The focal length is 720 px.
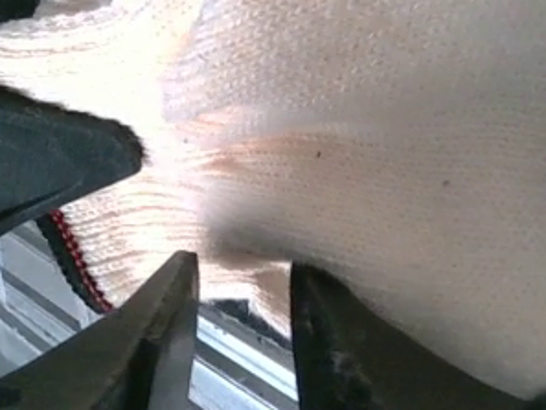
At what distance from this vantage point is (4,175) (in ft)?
0.479

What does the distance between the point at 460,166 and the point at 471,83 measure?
0.012 metres

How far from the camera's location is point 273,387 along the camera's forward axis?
19.6 cm

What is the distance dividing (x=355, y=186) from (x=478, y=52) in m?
0.028

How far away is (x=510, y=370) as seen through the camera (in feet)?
0.336

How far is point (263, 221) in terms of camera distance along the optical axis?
0.116 metres

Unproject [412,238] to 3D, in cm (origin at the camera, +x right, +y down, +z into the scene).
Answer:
(2.0, 0.5, 10.5)

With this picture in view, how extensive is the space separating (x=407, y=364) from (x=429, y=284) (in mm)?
20

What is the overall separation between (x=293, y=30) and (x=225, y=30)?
1.1 centimetres

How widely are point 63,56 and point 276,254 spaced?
54 mm

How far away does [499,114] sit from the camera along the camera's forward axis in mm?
93

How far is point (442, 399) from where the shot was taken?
2.94 inches

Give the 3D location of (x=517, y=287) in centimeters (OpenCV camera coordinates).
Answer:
(3.3, 1.1, 10.0)

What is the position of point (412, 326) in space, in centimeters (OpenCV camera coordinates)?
(2.0, 1.8, 10.7)

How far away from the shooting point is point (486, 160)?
9.7 centimetres

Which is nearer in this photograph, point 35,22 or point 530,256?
point 530,256

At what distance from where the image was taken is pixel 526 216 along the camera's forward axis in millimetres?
97

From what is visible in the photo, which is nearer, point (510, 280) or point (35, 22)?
point (510, 280)

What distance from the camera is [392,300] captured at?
0.353ft

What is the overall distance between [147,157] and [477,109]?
0.227ft

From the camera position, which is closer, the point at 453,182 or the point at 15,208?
the point at 453,182

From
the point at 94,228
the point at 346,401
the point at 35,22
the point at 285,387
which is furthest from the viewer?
the point at 285,387

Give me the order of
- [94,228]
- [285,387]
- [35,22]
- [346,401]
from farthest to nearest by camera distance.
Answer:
[285,387] > [94,228] > [35,22] > [346,401]
